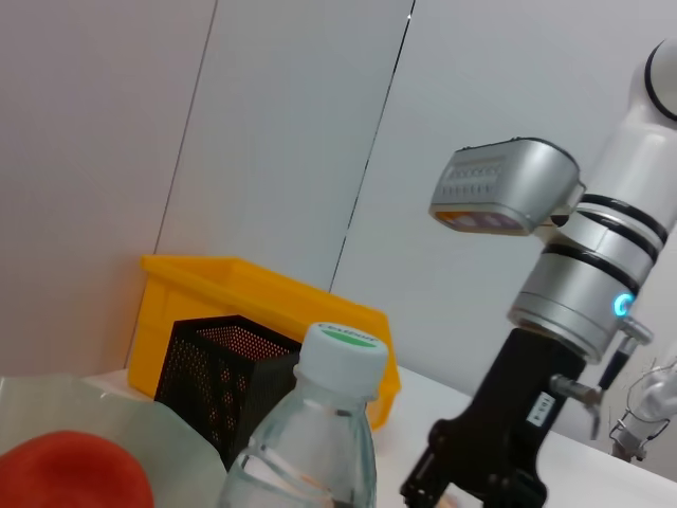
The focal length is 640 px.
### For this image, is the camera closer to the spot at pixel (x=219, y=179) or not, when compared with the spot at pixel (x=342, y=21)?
Yes.

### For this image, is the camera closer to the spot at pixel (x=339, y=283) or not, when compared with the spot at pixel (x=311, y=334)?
No.

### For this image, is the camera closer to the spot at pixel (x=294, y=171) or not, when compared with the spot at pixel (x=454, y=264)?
Yes.

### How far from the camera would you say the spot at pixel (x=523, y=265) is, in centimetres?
About 87.0cm.

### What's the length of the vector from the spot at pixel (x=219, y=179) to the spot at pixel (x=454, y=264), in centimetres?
About 39.0cm.

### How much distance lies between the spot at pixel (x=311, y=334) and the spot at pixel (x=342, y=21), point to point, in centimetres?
About 61.1cm.

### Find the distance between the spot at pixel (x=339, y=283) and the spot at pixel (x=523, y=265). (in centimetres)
About 26.8cm.

